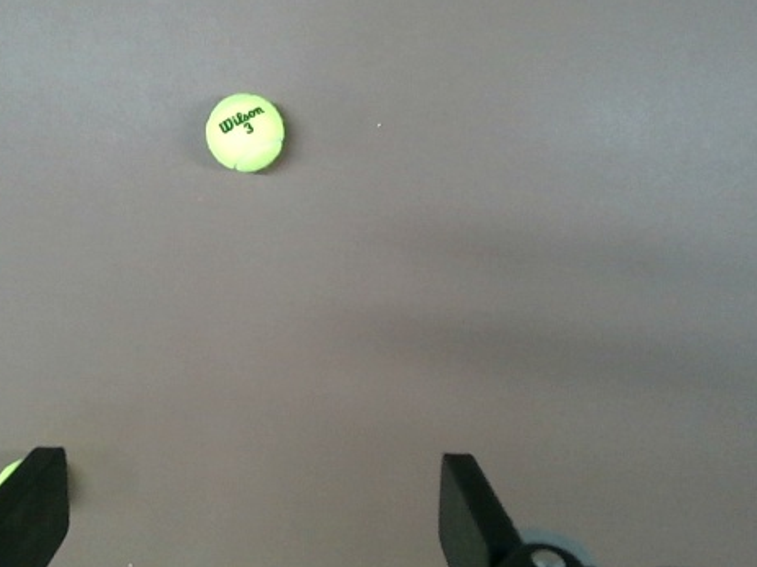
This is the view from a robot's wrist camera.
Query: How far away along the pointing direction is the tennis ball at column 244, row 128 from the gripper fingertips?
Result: 387mm
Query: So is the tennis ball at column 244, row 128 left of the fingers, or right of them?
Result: Left
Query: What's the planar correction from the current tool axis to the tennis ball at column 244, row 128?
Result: 33mm to the left, 131mm up
